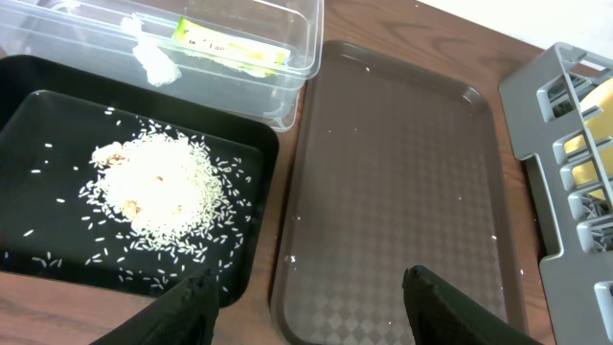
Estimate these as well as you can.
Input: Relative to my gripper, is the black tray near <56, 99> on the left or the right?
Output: left
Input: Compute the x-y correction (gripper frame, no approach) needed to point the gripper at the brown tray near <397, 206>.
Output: right by 11.0 cm, down by 13.6 cm
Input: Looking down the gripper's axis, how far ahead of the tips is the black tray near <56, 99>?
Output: 25.4 cm
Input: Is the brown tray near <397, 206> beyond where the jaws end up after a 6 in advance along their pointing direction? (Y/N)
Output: Y
